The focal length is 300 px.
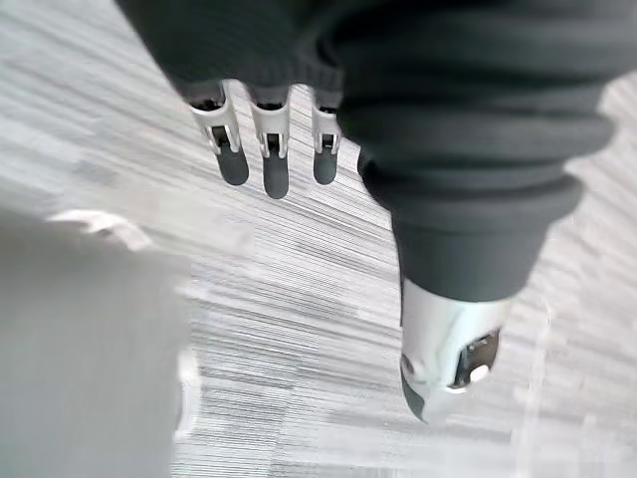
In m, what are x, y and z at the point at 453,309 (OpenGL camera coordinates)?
(0.031, -0.015, -0.075)

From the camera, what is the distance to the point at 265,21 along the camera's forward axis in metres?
0.059

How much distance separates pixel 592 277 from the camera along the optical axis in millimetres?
1011

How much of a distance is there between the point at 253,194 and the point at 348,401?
1.554 feet

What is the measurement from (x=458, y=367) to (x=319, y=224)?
575 millimetres

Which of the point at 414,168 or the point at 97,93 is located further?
the point at 97,93

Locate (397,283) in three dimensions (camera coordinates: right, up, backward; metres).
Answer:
(0.168, -0.086, -0.713)

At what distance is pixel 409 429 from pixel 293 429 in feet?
0.919

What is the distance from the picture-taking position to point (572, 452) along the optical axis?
89.6 cm

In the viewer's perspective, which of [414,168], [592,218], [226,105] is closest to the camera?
[414,168]

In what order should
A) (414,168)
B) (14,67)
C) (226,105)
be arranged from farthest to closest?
(14,67)
(226,105)
(414,168)

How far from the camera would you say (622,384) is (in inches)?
40.43

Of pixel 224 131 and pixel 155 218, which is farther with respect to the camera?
pixel 155 218

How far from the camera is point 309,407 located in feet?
1.984

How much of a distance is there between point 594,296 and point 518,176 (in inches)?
50.79

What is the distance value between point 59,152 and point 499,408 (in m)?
1.096

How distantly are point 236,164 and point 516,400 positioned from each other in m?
0.989

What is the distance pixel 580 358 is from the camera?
947mm

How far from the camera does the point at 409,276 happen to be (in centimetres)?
7.9

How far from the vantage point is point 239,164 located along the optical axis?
6.28 inches

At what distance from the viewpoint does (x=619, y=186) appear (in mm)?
1136

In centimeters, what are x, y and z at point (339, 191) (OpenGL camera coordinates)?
(3.0, 12.4, -67.8)

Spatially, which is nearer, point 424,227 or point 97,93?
point 424,227
